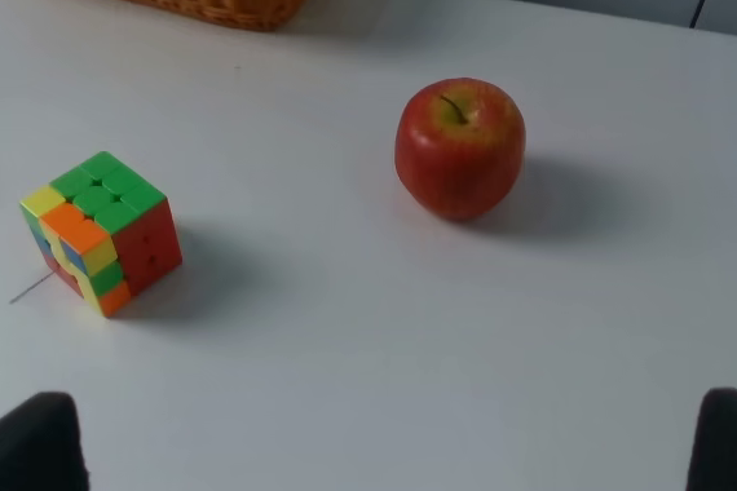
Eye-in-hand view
Q: I need the approach-axis distance from the fingertips to the apple @ [459, 141].
A: 32.7 centimeters in the pointing direction.
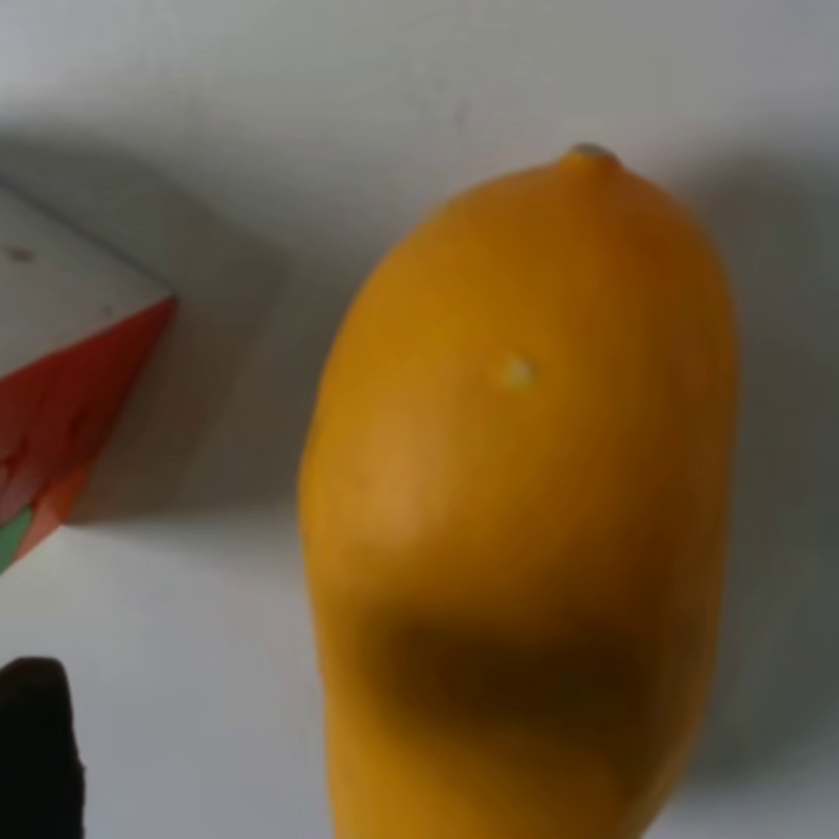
Q: I need the approach-axis distance from the fingertips to the cube @ [25, 331].
A: 4.5 centimeters in the pointing direction.
